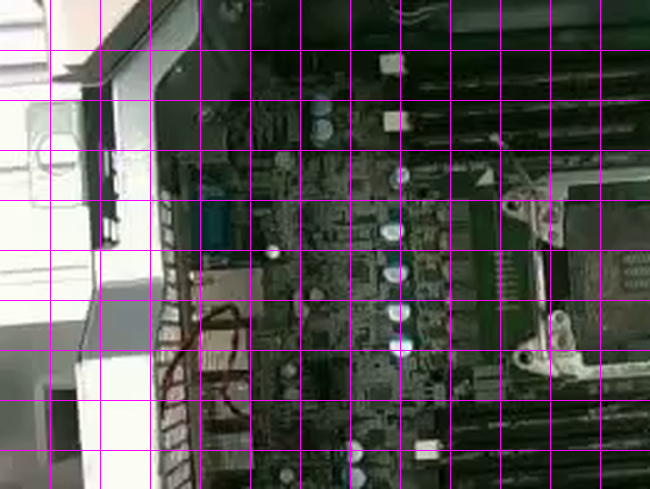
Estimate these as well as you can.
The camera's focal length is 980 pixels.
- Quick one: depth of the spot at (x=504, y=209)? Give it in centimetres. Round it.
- About 36 cm
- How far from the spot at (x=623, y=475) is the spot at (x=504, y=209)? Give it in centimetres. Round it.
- About 11 cm
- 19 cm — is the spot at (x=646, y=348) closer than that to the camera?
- No
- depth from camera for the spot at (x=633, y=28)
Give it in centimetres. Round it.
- About 36 cm
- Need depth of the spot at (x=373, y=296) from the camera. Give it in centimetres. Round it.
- About 36 cm
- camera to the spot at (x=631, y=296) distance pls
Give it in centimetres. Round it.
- About 35 cm
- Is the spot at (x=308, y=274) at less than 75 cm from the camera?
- Yes
